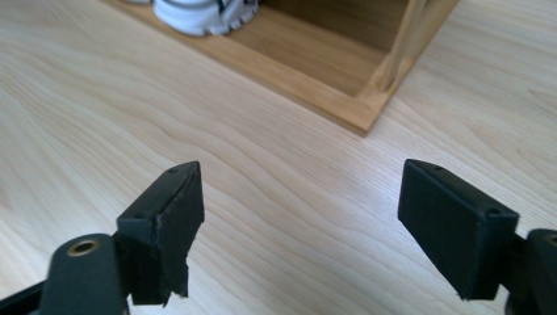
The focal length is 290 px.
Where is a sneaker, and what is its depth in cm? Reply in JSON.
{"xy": [200, 17], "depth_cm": 23.8}
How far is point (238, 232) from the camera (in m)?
0.18
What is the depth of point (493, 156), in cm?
18.8
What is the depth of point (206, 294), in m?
0.16
